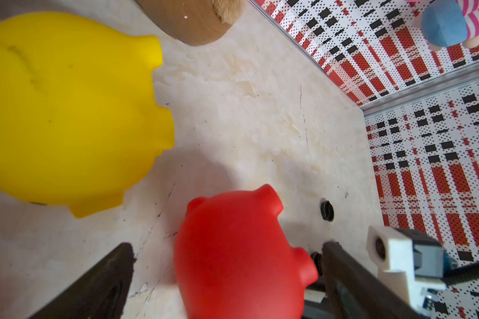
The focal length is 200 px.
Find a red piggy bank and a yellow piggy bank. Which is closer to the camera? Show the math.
Red piggy bank: at (243, 275), depth ≈ 12.5 cm
Yellow piggy bank: at (66, 132), depth ≈ 9.5 cm
Compare the depths: 9.5 < 12.5
Answer: yellow piggy bank
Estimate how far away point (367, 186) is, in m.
0.54
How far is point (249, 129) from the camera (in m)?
0.31
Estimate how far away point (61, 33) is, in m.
0.10
